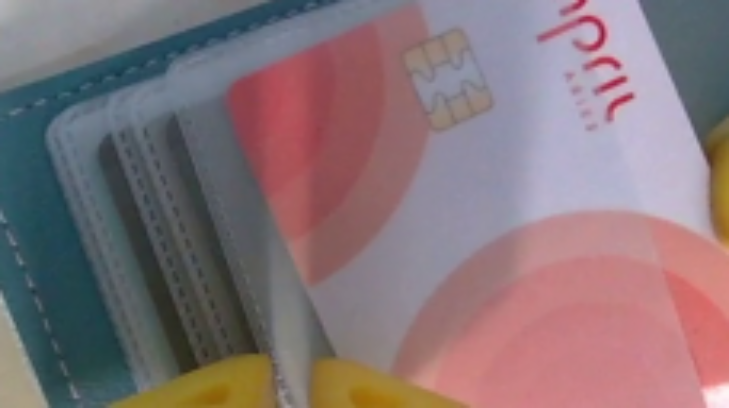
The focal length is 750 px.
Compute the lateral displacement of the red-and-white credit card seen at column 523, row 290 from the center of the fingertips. 2.9 cm to the right.
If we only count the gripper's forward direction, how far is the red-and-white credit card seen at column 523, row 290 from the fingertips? 0.6 cm.
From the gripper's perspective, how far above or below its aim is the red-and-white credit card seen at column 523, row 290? 1.2 cm up.
